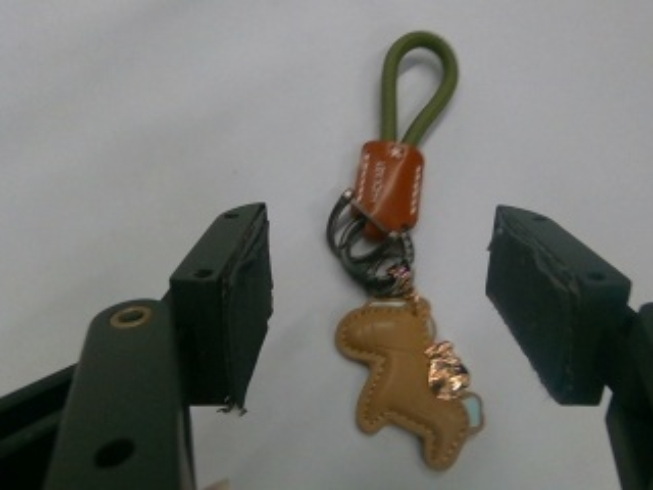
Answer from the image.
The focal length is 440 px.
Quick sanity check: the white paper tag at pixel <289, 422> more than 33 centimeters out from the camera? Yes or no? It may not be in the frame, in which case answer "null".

null

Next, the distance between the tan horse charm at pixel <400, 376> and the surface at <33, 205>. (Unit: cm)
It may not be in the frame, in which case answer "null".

14.1 centimeters

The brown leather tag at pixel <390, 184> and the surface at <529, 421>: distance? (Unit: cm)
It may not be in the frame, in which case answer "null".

9.7 centimeters

